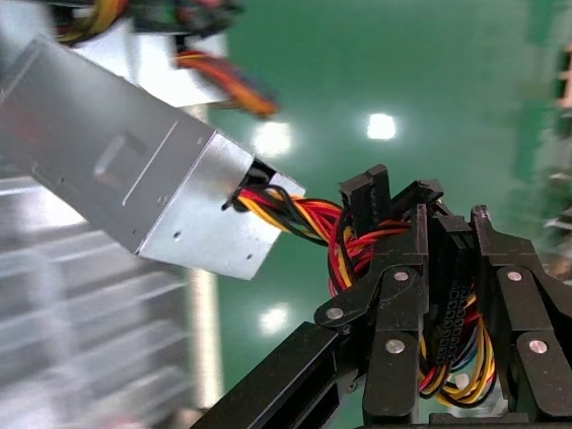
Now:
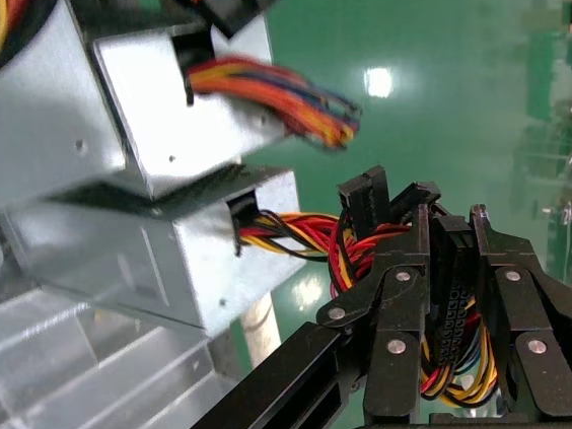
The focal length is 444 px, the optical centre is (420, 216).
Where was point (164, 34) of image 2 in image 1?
[169, 34]
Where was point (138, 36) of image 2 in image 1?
[156, 33]
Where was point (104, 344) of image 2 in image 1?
[95, 223]
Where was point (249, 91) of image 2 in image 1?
[208, 69]
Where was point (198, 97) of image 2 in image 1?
[180, 68]
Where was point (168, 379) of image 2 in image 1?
[130, 265]
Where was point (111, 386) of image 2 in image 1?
[93, 251]
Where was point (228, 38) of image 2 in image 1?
[201, 41]
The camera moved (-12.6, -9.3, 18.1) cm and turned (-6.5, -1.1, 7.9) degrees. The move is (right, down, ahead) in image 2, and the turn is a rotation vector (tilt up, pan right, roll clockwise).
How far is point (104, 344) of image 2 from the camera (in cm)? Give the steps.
Match in image 1: (95, 223)
Lens distortion: small
With the camera's turn undone = (95, 223) rotated by (6.5, 1.1, -7.9) degrees = (109, 216)
Shift in y = 216 - 344 = -128 px
Pixels from centre = 216 - 216 = 0 px
Depth = (focal length * move down - pixels from centre * move ahead) / shift = (444 * (-9.3) - 0 * 18.1) / (-128) = (-4129.2 - 0) / (-128) = -4129.2 / (-128) = 32.3 cm
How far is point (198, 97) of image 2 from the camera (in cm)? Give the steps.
Match in image 1: (180, 68)
Lens distortion: small
With the camera's turn undone = (180, 68) rotated by (6.5, 1.1, -7.9) degrees = (159, 47)
Shift in y = 47 - 97 = -50 px
Pixels from centre = 47 - 216 = -169 px
Depth = (focal length * move down - pixels from centre * move ahead) / shift = (444 * (-9.3) - (-169) * 18.1) / (-50) = (-4129.2 - (-3058.9)) / (-50) = -1070.3 / (-50) = 21.4 cm
